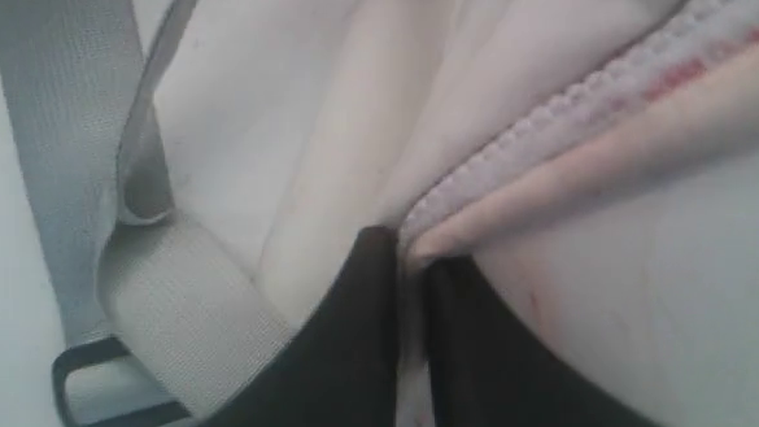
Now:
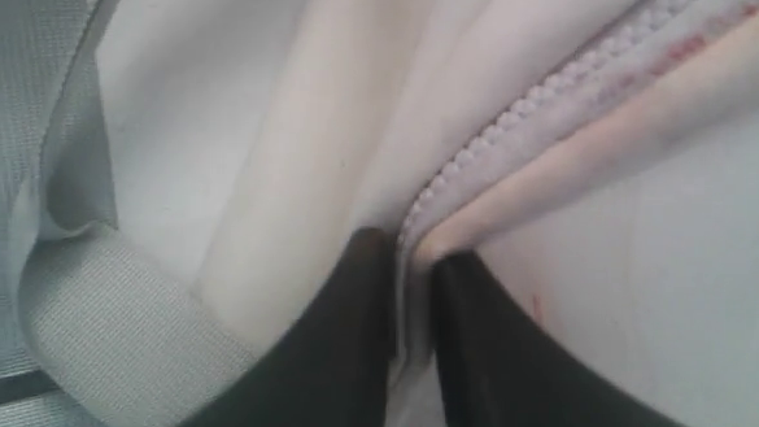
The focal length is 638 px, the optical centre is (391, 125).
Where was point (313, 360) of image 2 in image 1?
on the gripper
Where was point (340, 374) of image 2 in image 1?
on the gripper
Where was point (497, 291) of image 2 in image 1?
on the gripper
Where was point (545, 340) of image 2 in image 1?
on the gripper
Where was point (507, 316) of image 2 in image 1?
on the gripper
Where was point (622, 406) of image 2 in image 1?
on the gripper
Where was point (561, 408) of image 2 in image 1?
on the gripper
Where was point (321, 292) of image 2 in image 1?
on the gripper
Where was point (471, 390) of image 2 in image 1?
on the gripper
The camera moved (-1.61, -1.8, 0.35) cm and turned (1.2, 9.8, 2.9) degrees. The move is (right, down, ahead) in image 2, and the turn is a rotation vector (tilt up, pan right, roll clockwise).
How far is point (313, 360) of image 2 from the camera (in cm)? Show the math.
In image 1: it moves with the camera, so can't triangulate
Depth by eye ≈ 7.7 cm
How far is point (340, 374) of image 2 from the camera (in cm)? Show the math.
In image 1: it moves with the camera, so can't triangulate
Depth by eye ≈ 7.4 cm
